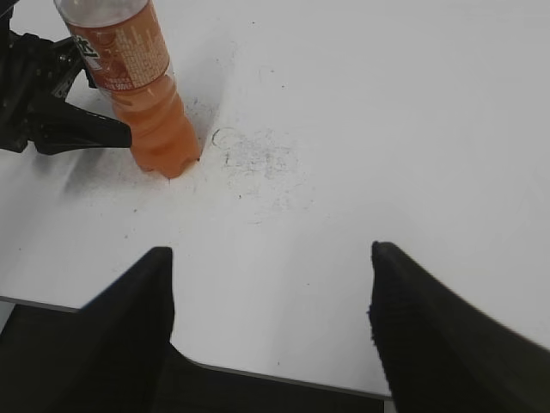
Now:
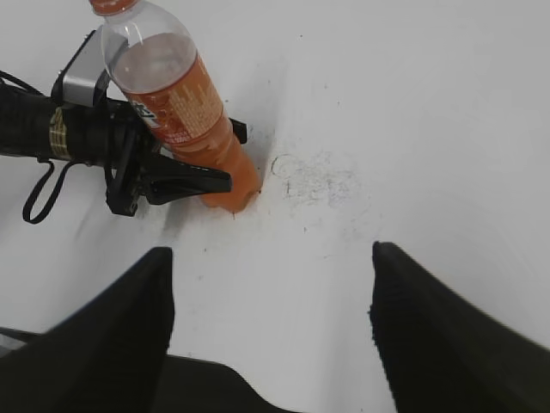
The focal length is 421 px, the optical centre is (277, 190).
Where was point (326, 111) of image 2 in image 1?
[270, 92]
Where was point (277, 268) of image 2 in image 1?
[209, 232]
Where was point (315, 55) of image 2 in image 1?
[264, 40]
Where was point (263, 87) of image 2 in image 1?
[211, 63]
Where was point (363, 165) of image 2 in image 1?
[301, 144]
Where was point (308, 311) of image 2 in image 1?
[235, 273]
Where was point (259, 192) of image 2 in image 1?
[197, 160]
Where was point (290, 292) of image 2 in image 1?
[220, 255]
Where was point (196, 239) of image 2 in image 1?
[128, 200]
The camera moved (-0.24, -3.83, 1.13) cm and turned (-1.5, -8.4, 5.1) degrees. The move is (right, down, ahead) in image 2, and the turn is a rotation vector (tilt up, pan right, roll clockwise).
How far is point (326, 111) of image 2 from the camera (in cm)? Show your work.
Same point in image 1: (270, 92)
Lens distortion: small
With the camera's turn undone = (270, 92) rotated by (1.5, 8.4, -5.1) degrees = (323, 78)
Shift in y = 78 - 111 = -33 px
Pixels from centre = 78 - 190 = -112 px
Depth = (focal length * move down - pixels from centre * move ahead) / shift = (421 * (-3.83) - (-112) * 1.13) / (-33) = (-1612.43 - (-126.56)) / (-33) = -1485.87 / (-33) = 45.0 cm
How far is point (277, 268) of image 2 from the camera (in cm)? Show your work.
Same point in image 1: (209, 232)
Lens distortion: small
With the camera's turn undone = (209, 232) rotated by (1.5, 8.4, -5.1) degrees = (275, 224)
Shift in y = 224 - 268 = -44 px
Pixels from centre = 224 - 190 = 34 px
Depth = (focal length * move down - pixels from centre * move ahead) / shift = (421 * (-3.83) - 34 * 1.13) / (-44) = (-1612.43 - 38.42) / (-44) = -1650.85 / (-44) = 37.5 cm
